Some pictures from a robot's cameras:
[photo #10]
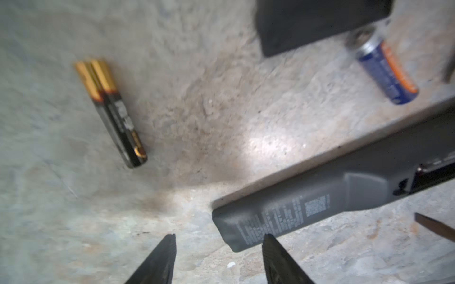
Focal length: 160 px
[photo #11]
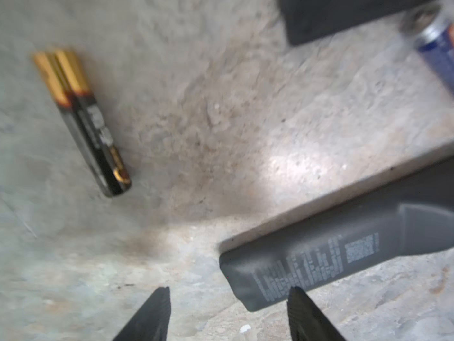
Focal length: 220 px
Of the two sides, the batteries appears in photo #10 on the left.
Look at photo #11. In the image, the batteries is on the left.
